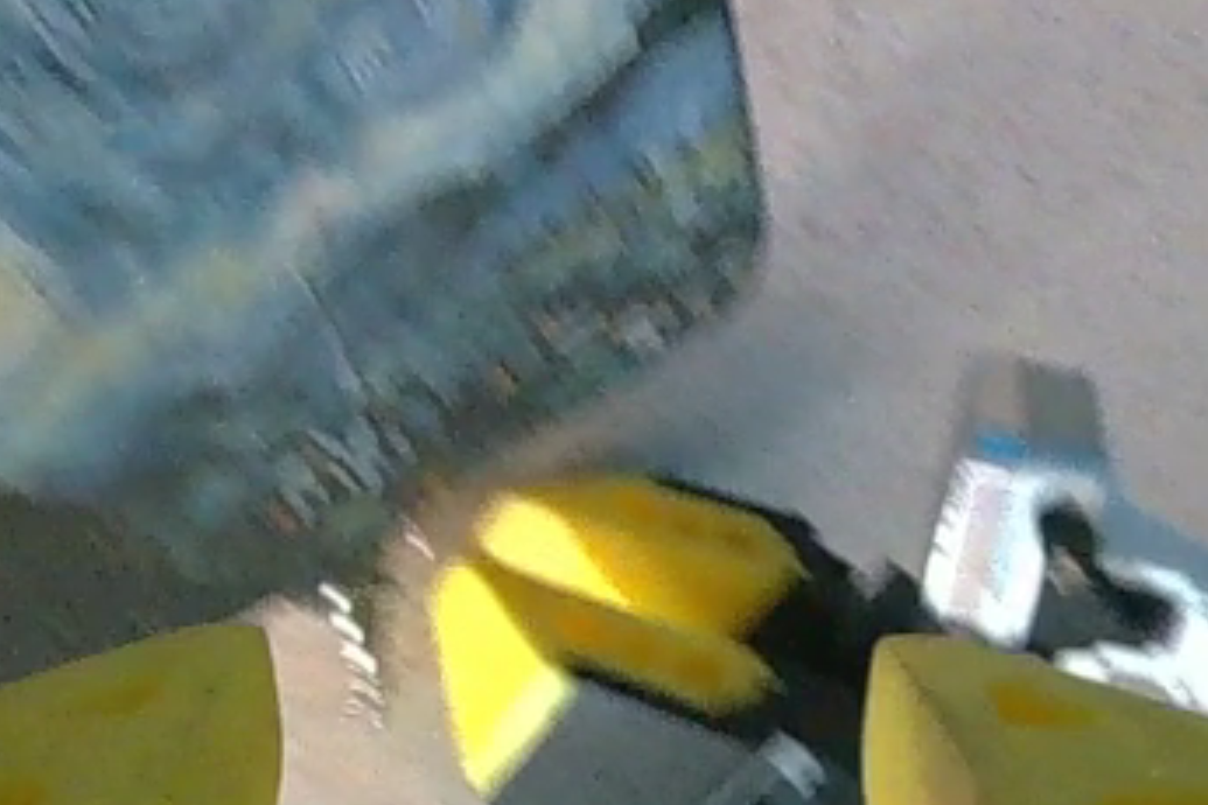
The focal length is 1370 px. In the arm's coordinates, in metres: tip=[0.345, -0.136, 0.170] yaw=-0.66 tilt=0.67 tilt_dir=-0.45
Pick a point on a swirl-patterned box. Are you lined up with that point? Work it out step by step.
Swirl-patterned box: at (64, 71)
Going straight down, the gripper lands at: (124, 309)
Offset right in the picture ≈ -0.003 m
Offset up in the picture ≈ 0.029 m
Picture right, in the arm's axes = (cos(yaw), sin(yaw)) = (cos(-0.66), sin(-0.66)) = (0.790, -0.613)
Picture up, in the arm's axes = (-sin(yaw), cos(yaw)) = (0.613, 0.790)
Move = offset right × picture right + offset up × picture up = -0.003 × (0.790, -0.613) + 0.029 × (0.613, 0.790) = (0.015, 0.025) m
Target = tip + move = (0.345, -0.136) + (0.015, 0.025) = (0.360, -0.111) m
Distance to move = √(0.015² + 0.025²) = 0.029 m
Lined up (within 0.02 m)? 0.029 ≥ 0.02, so no
